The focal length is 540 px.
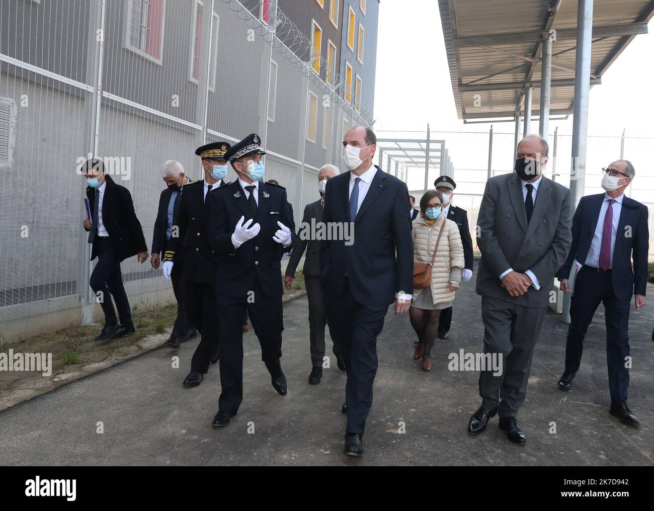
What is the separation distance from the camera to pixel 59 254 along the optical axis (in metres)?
6.12

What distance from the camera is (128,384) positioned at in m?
4.68

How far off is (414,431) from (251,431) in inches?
45.4

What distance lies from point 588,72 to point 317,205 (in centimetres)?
593

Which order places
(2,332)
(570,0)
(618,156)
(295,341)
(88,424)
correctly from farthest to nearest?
1. (618,156)
2. (570,0)
3. (295,341)
4. (2,332)
5. (88,424)

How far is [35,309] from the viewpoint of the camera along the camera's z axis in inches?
229

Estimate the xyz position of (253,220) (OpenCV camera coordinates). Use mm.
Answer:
(-549, -264, 3988)

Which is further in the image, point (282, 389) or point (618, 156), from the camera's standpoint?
point (618, 156)

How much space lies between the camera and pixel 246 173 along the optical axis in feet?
13.2

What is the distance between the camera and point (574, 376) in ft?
16.9

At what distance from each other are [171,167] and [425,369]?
3.50 m

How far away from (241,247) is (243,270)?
0.58 feet

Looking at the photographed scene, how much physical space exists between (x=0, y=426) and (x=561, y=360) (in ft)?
17.7

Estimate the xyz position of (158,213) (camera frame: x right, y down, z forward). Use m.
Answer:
(-1.85, -0.46, 5.85)

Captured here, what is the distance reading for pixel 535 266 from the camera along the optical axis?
380 centimetres

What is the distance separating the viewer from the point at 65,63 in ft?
19.5

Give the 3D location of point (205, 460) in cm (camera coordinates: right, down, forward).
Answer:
(-75, 125, 327)

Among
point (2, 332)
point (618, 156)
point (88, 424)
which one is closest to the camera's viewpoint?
point (88, 424)

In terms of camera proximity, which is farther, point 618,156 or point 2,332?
point 618,156

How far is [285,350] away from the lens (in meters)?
6.09

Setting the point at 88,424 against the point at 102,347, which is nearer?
the point at 88,424

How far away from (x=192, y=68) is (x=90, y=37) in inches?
84.0
